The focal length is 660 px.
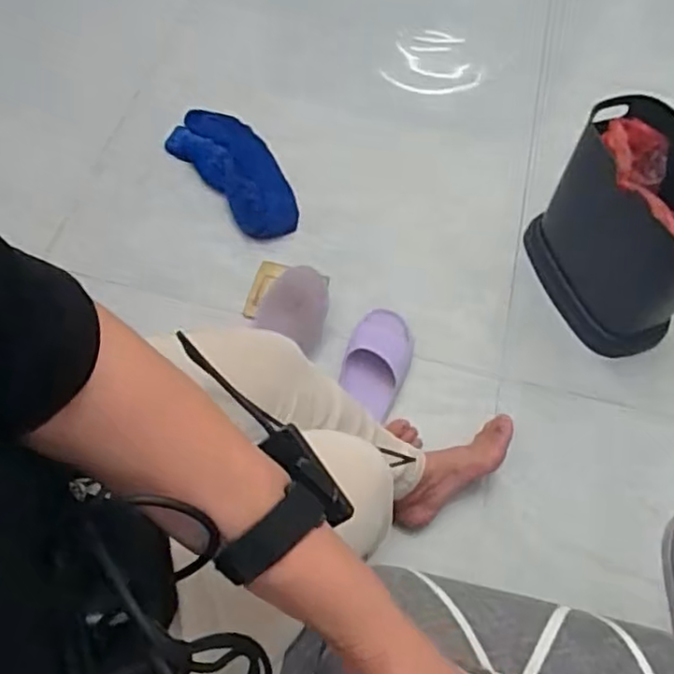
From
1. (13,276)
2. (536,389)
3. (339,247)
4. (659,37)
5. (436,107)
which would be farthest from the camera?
(436,107)

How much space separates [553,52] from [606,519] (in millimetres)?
1202

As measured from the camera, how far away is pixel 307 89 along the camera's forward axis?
6.536ft

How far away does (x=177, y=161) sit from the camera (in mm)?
1280

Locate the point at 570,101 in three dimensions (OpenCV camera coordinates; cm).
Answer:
(58.0, -58.4, 168.9)

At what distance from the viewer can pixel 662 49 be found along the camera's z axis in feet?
5.385

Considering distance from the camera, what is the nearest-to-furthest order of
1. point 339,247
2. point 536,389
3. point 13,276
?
1. point 13,276
2. point 536,389
3. point 339,247

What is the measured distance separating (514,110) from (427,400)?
3.521ft

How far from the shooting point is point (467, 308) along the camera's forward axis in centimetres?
121.7

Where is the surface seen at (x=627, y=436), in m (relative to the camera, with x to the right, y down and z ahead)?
(0.468, 0.161, 1.066)

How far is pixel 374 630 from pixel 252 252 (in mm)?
922

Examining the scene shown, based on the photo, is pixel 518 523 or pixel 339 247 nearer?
pixel 518 523

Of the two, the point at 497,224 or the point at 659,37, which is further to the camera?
the point at 659,37

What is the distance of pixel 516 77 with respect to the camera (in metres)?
1.766

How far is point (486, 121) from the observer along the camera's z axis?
6.273ft

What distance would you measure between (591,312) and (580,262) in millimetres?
91

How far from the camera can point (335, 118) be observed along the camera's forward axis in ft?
6.589

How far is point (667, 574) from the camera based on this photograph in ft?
3.074

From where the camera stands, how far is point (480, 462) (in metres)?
0.925

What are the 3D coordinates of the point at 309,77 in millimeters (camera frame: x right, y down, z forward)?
(-81, -754, 1976)

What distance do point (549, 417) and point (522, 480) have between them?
12.3 cm

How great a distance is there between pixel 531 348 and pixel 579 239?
205mm
